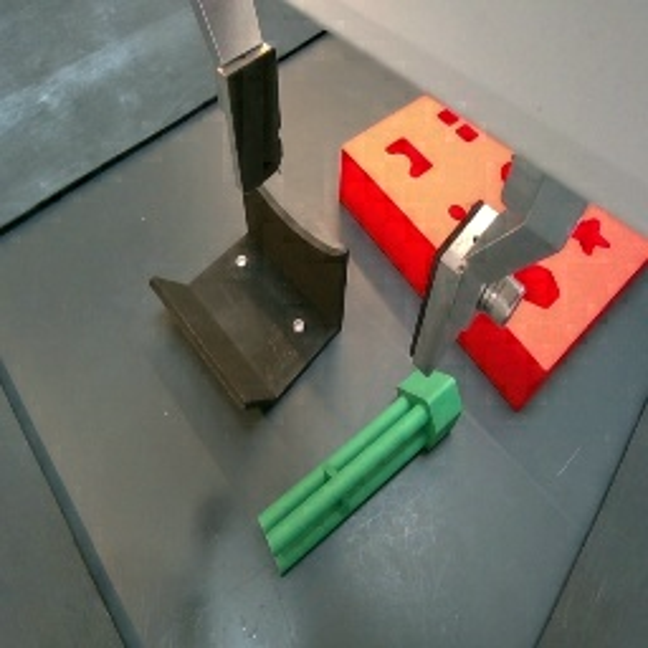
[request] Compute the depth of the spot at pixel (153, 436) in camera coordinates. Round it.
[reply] 30 cm.
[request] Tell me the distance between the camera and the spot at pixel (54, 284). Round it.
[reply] The camera is 36 cm from the spot at pixel (54, 284).
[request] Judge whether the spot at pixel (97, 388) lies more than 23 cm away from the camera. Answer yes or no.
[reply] yes
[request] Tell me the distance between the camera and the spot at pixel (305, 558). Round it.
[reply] About 26 cm.
